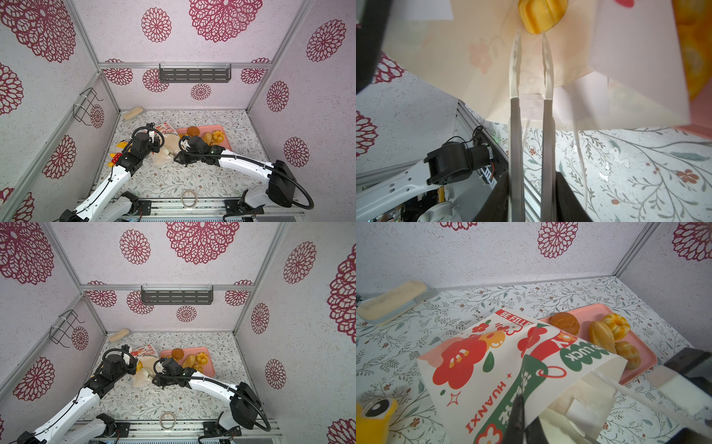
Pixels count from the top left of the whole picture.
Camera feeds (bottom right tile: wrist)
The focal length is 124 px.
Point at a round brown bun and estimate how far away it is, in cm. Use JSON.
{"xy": [565, 322], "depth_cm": 39.3}
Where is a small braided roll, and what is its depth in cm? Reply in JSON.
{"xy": [628, 354], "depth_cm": 35.9}
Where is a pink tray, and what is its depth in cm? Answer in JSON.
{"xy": [642, 364], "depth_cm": 39.8}
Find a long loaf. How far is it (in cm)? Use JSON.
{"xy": [601, 337], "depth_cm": 37.3}
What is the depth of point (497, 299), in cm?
48.3
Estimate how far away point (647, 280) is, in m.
0.63
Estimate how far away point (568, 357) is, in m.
0.10
